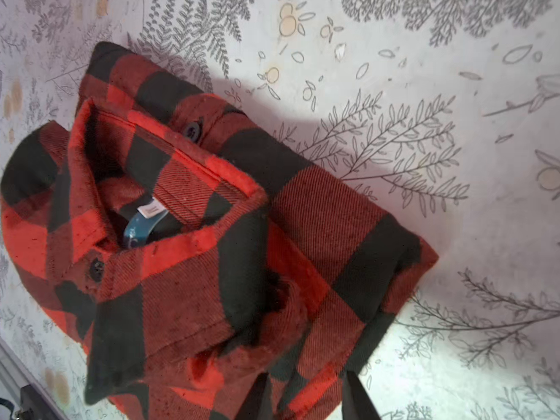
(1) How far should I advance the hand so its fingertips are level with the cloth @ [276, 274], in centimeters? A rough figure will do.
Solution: 4
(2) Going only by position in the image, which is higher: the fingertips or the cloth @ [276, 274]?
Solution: the cloth @ [276, 274]
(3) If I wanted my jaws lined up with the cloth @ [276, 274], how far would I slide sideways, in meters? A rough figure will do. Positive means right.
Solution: -0.01
